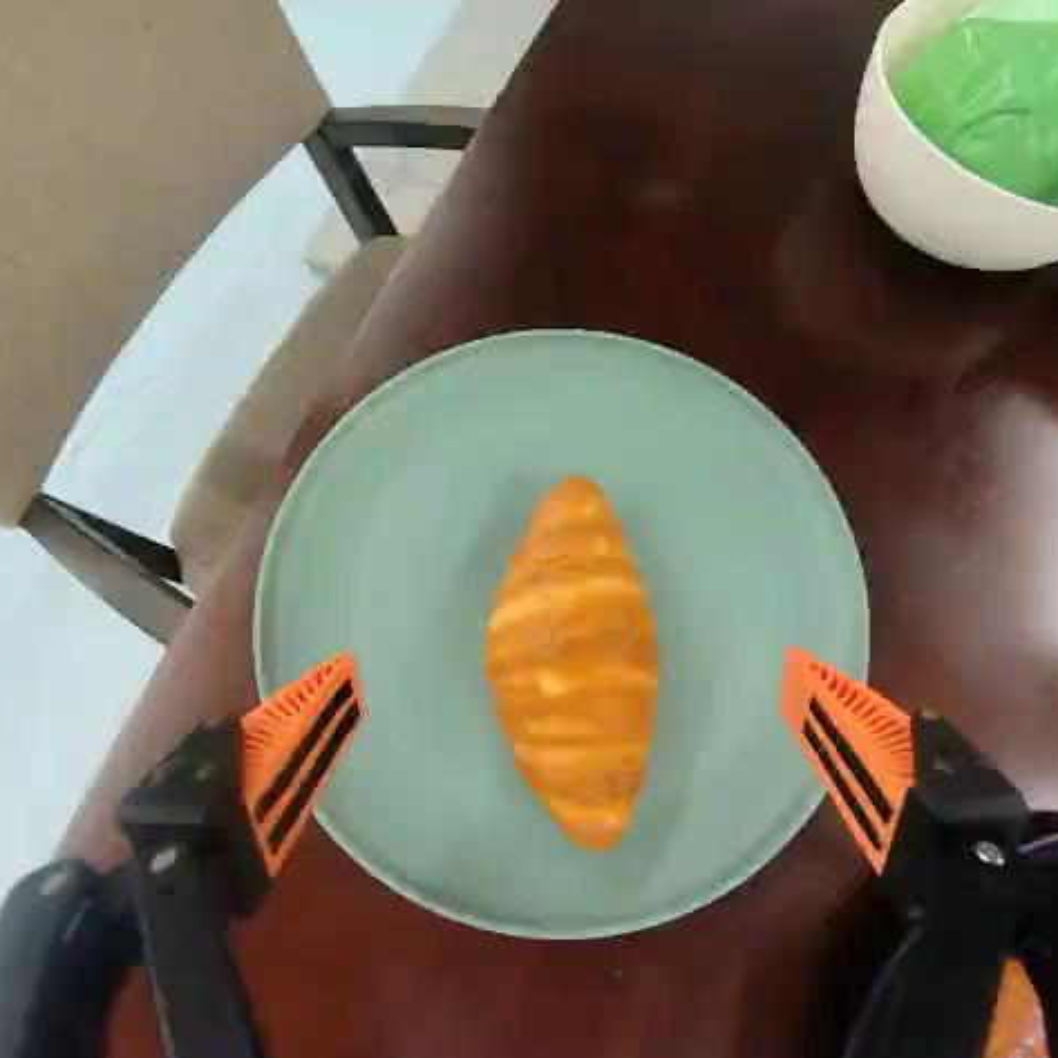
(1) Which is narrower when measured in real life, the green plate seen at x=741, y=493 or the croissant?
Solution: The croissant
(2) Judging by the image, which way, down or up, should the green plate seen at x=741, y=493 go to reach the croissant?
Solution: Down
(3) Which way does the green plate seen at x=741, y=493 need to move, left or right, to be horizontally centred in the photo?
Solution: Left
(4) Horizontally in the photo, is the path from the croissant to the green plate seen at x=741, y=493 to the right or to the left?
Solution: Right
